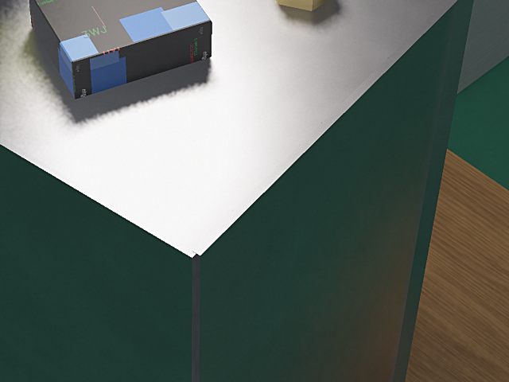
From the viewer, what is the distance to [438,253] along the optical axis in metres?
1.677

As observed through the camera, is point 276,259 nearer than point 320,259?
Yes

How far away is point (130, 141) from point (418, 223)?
0.317 m

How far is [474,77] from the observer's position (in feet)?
9.207

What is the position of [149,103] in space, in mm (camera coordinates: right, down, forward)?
(-62, -51, 878)

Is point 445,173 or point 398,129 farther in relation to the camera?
point 445,173

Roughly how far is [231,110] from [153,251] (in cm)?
10.7

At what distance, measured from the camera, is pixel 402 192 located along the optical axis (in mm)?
1038

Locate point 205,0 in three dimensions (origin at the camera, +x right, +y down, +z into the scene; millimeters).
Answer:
(-31, -119, 942)

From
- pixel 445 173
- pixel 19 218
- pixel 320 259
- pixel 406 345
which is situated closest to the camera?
pixel 19 218

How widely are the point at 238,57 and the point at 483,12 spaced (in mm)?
1835

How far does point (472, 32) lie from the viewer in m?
2.693

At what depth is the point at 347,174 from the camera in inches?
36.59

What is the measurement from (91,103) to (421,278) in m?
0.382

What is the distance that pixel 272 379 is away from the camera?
3.254 feet

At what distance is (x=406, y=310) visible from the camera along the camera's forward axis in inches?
46.75

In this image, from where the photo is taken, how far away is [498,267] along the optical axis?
1.665 m

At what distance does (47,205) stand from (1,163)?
0.118ft

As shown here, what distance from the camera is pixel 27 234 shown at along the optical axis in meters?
0.896

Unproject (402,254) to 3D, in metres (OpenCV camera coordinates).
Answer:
(0.109, 0.047, 1.106)

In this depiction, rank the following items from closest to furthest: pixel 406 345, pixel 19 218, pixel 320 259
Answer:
pixel 19 218 < pixel 320 259 < pixel 406 345

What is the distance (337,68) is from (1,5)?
0.213 meters

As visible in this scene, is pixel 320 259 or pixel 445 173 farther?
pixel 445 173
